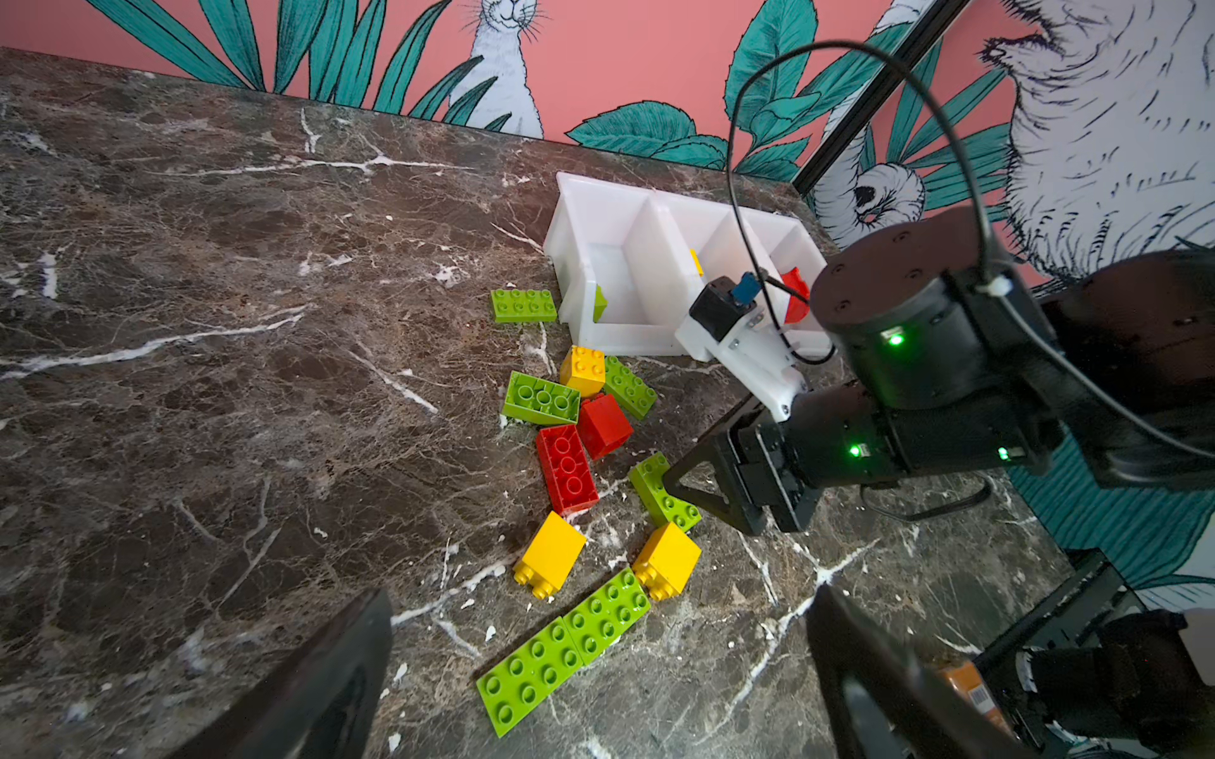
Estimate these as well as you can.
Vertical direction in the photo, the yellow brick at (584, 372) to the green brick at (668, 510): down.
The move from the yellow brick at (584, 372) to the yellow lego at (542, 570) in camera left/right, up/down and forward/back is 0.026 m left, 0.122 m down and 0.090 m back.
